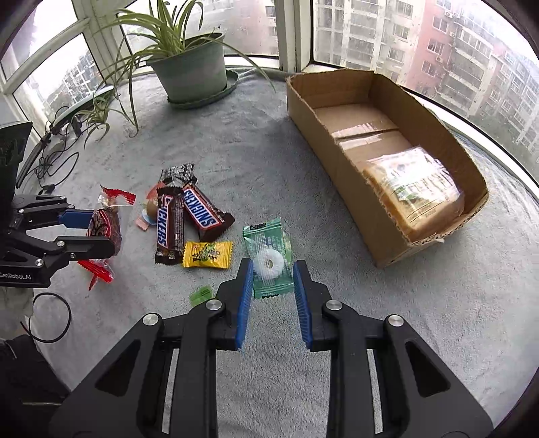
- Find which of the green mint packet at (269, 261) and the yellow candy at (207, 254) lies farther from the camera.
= yellow candy
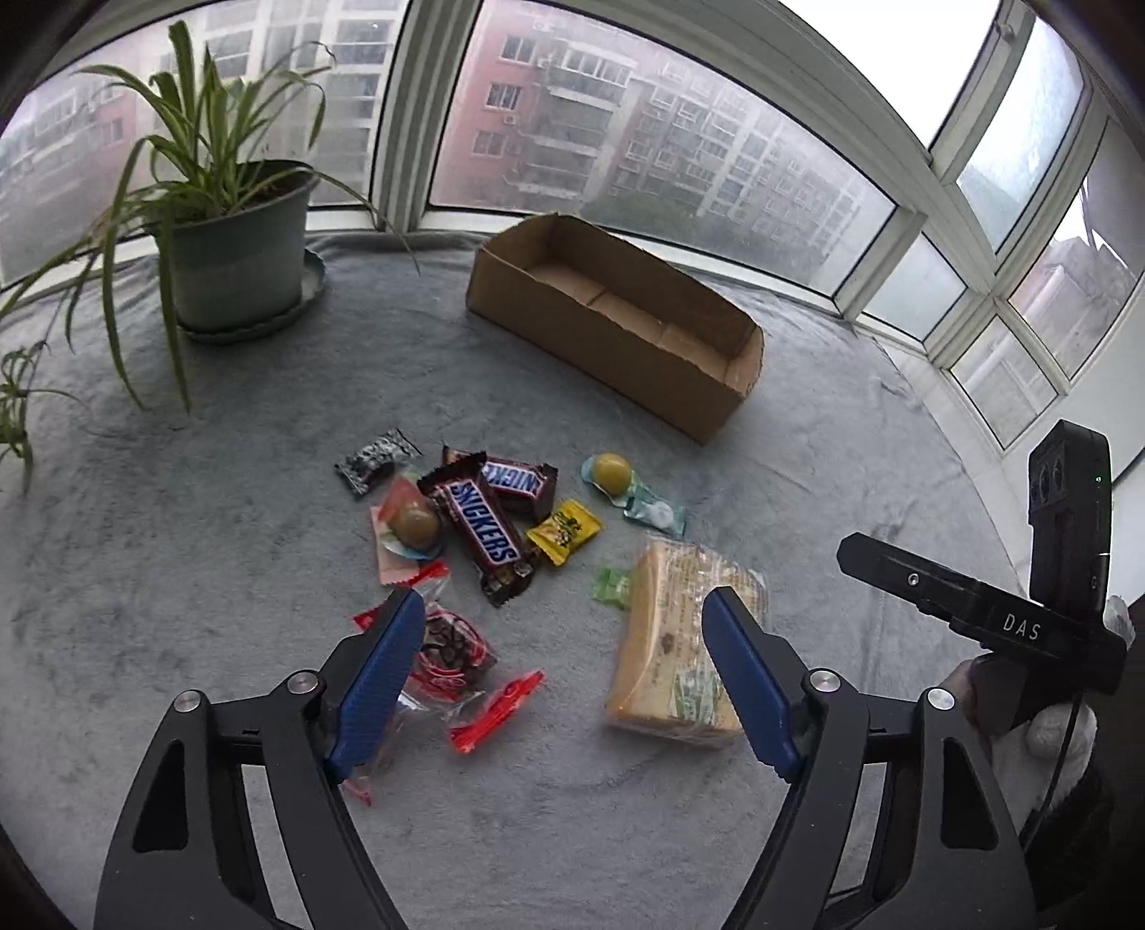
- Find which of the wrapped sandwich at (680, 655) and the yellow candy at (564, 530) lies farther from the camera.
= yellow candy
